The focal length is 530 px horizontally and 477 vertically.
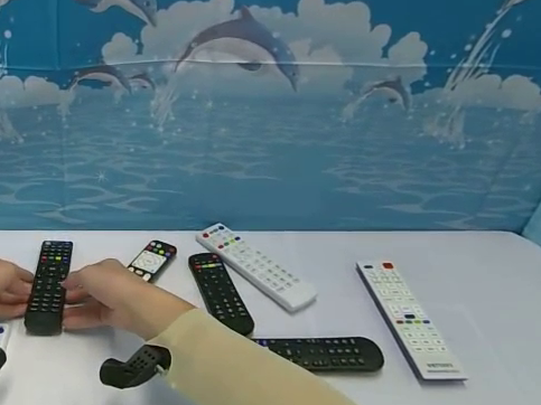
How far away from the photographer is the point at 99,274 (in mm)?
574

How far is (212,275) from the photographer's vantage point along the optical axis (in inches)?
29.24

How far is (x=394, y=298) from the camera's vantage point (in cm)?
75.2

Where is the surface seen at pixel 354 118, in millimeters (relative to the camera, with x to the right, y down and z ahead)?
(105, -123, 753)

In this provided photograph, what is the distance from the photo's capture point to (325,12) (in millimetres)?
646

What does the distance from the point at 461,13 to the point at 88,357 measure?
24.46 inches

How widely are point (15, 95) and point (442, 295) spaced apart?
2.050ft

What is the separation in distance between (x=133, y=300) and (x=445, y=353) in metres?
0.35

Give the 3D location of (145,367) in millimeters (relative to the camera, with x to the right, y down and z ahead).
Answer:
(-114, 169, 499)

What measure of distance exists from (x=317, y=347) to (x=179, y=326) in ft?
0.73

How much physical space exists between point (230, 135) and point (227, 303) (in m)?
0.24

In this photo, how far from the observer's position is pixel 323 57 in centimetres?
68.2

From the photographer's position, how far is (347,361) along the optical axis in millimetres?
668

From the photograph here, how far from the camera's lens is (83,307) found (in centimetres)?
64.1

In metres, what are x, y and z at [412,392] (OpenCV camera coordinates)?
(0.138, 0.220, 0.665)

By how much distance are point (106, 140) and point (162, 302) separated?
29.1 centimetres

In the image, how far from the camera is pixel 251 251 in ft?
2.57

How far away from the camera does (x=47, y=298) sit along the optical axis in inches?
25.23
